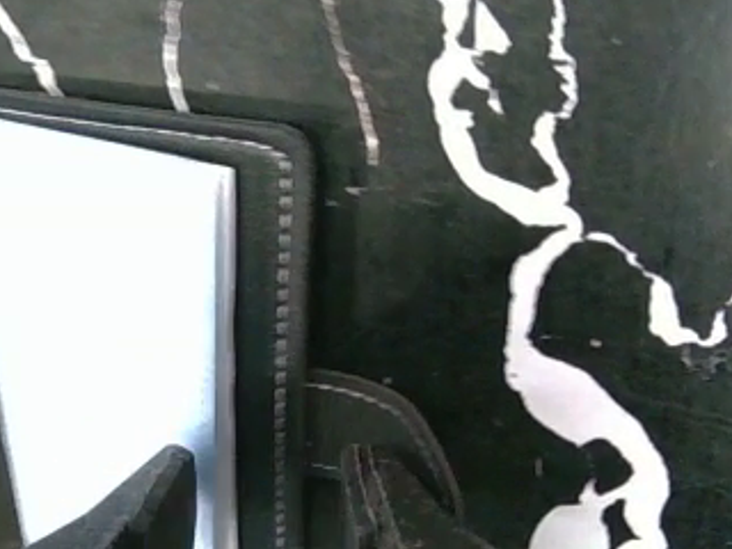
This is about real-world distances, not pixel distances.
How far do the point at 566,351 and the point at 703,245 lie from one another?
25mm

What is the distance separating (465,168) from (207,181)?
0.039 meters

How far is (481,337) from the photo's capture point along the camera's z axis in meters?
0.142

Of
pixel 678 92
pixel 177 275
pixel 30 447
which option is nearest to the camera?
pixel 678 92

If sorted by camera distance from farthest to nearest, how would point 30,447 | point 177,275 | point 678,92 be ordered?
point 30,447 > point 177,275 > point 678,92

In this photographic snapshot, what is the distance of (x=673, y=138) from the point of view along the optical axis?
12.3 centimetres

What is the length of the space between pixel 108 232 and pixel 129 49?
0.095 feet

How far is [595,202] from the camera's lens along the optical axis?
129 mm

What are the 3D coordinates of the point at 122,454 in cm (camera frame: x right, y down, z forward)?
(-4.6, 3.4, 16.4)

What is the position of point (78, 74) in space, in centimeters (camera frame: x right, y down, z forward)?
(-4.6, -3.2, 14.6)

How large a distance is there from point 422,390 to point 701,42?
0.066m

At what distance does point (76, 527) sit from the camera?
9.9cm

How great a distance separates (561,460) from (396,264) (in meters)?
0.042

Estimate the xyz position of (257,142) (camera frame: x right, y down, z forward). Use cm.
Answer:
(-1.6, -2.0, 13.7)

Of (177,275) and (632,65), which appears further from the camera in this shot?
(177,275)

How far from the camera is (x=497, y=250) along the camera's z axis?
13.6cm

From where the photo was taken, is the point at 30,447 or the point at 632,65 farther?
the point at 30,447

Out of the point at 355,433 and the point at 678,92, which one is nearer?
the point at 678,92

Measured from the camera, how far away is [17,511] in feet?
0.586

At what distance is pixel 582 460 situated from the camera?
0.144 metres

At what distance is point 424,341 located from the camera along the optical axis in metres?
0.145

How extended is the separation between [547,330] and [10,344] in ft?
0.315

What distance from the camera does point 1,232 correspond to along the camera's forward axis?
15.3 cm
